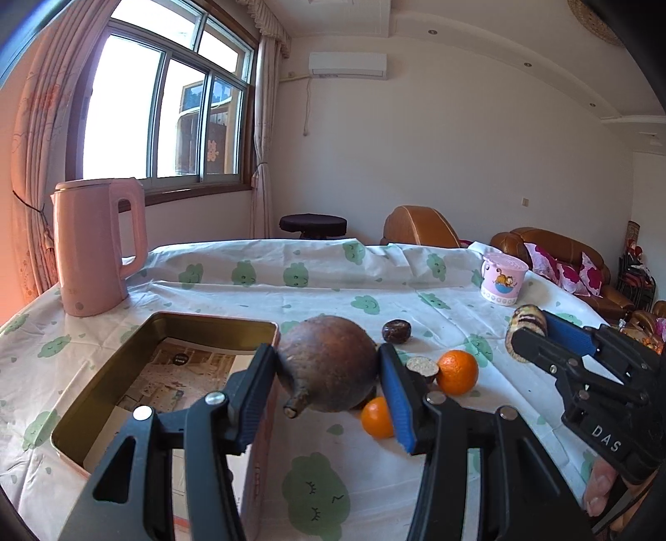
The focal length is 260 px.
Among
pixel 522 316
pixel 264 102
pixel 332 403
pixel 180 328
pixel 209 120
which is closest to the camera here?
pixel 332 403

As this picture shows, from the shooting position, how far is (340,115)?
7.022 ft

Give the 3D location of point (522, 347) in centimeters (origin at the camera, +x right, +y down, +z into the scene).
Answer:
(12.7, 4.1, 12.5)

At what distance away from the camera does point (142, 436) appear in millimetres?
51

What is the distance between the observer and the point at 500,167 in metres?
2.021

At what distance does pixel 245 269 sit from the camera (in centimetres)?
42.9

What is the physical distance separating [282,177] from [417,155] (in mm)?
1387

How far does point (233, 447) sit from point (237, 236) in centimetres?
226.3

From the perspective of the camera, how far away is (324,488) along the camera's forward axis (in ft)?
0.433

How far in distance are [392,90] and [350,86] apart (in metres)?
0.427

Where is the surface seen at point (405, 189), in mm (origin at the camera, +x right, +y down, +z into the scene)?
(788, -943, 2320)

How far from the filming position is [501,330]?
0.331m

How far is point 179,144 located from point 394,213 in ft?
5.400

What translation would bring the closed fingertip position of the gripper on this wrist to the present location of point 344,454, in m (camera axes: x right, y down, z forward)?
(0.014, 0.092, 0.030)

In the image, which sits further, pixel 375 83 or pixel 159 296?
pixel 375 83

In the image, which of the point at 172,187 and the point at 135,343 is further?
the point at 172,187

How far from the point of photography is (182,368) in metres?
0.225

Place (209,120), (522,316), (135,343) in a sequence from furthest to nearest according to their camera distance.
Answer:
(209,120)
(135,343)
(522,316)

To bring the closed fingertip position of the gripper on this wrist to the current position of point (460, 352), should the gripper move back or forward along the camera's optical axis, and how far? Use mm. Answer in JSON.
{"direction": "forward", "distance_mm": 87}

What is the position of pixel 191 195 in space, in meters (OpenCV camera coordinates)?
(-0.876, -0.585, 1.425)

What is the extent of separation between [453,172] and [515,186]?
2.559 feet

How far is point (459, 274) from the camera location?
495mm

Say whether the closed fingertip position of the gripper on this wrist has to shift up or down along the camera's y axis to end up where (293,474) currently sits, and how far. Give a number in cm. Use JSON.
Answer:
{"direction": "down", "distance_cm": 9.8}

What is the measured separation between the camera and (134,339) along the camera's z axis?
7.72 inches

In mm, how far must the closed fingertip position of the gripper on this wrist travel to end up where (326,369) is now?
31

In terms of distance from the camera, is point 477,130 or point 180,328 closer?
point 180,328

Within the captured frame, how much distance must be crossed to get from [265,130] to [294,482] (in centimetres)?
246.5
